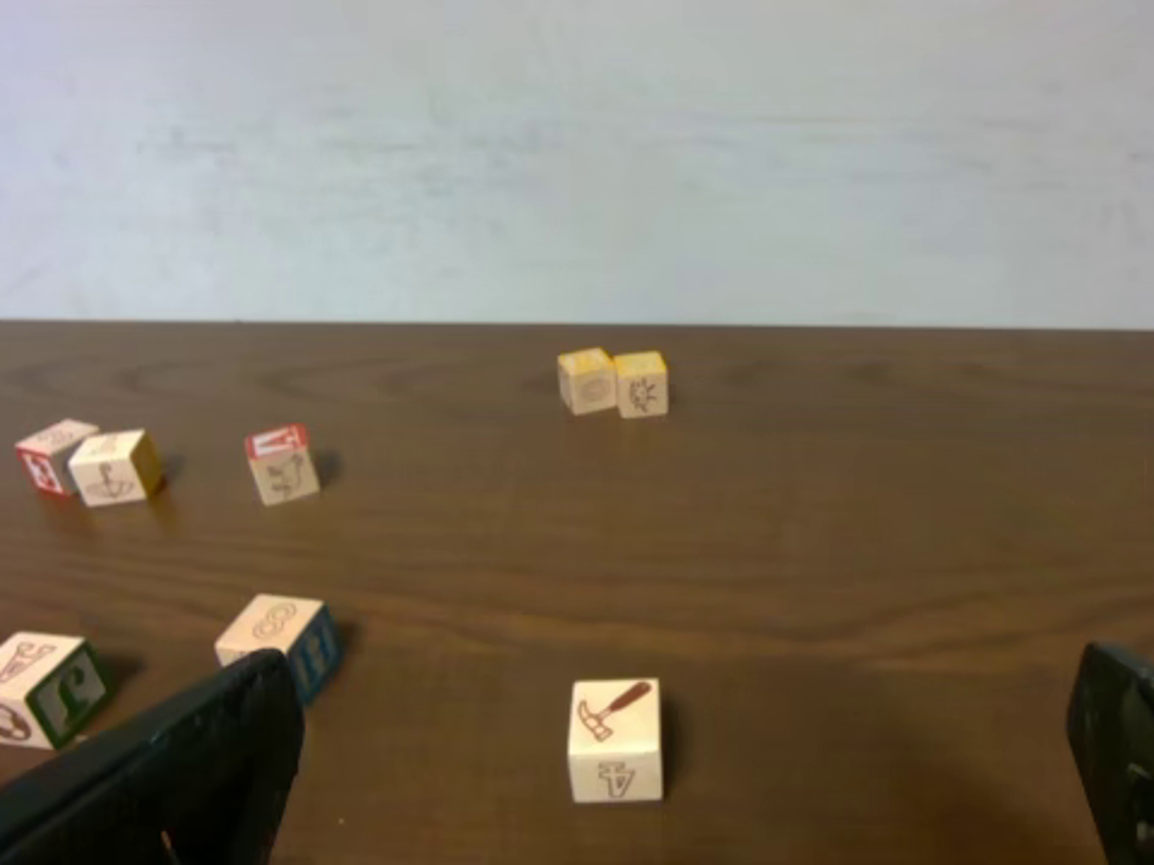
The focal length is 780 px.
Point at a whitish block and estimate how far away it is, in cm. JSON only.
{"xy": [116, 467], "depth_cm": 40.8}
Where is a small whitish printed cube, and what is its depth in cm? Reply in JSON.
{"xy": [32, 693], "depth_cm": 27.3}
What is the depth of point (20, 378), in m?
0.56
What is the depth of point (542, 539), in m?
0.39
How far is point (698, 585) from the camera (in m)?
0.35
